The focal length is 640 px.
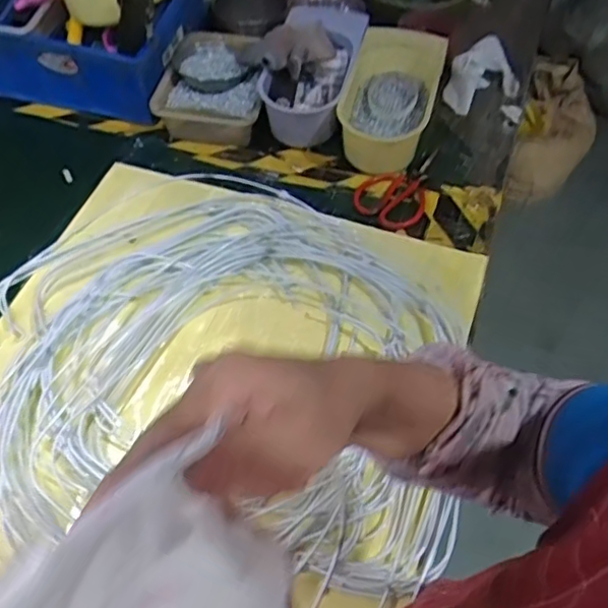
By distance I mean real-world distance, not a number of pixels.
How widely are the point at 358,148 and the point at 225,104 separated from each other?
27.7cm

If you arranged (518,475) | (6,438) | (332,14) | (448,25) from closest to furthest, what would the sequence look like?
(518,475) → (6,438) → (448,25) → (332,14)

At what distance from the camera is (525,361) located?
71.42 inches

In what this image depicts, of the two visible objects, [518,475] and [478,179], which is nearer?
[518,475]

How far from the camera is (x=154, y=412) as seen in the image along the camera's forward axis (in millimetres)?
786

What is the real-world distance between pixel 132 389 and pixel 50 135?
0.604 meters

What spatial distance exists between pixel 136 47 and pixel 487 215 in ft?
2.047

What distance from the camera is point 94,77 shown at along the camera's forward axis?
3.547 feet

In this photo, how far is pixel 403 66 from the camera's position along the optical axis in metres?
1.095

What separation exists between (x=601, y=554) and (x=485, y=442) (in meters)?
0.104

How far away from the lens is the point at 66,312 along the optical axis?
86.0 cm

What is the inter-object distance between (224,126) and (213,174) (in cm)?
8.8

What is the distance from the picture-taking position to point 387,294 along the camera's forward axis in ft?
2.778

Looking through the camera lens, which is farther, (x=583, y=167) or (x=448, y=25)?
(x=583, y=167)

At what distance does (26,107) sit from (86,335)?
0.527m

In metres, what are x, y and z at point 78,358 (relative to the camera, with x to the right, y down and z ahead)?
(-0.292, 0.070, 0.824)

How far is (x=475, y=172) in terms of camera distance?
1.004 meters

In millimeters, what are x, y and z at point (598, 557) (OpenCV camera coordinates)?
(132, 114, 286)

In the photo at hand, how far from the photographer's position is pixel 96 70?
1076mm

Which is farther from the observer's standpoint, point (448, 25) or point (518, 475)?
point (448, 25)

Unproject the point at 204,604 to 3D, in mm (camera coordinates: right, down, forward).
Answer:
(-43, 131, 278)

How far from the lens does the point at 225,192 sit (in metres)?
1.002

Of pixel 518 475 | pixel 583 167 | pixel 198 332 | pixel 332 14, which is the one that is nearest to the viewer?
pixel 518 475
